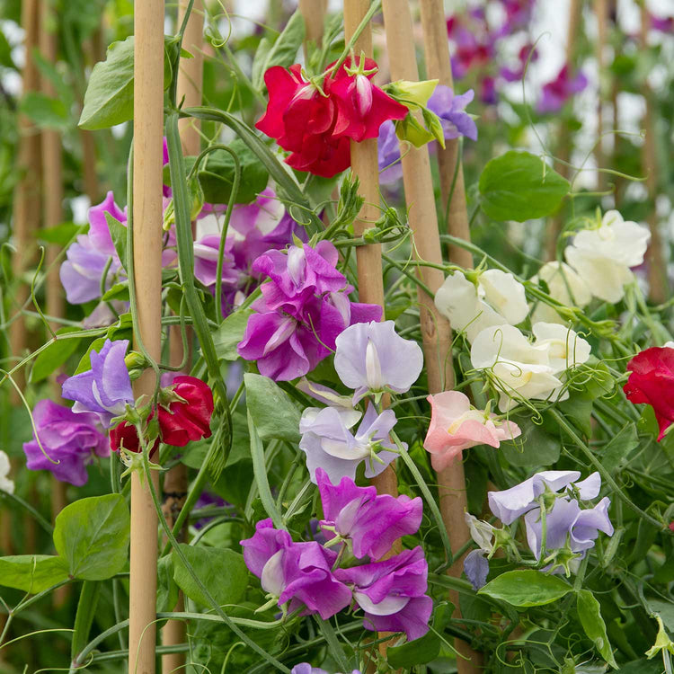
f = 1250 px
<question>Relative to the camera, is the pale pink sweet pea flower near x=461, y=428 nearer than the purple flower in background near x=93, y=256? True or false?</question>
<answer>true</answer>
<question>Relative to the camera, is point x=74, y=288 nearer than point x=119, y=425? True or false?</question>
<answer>false</answer>
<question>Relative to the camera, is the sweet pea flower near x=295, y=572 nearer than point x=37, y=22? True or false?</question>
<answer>true</answer>
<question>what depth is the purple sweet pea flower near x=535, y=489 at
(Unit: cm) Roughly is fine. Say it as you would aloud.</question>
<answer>fifty-two centimetres</answer>
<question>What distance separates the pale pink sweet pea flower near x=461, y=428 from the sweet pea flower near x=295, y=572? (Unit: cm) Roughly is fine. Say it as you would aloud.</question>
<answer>nine centimetres</answer>
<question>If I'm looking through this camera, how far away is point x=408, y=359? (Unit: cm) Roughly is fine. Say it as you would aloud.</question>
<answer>fifty-two centimetres</answer>
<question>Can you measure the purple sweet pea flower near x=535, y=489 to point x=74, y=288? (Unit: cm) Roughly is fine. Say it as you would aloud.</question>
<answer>twenty-seven centimetres</answer>
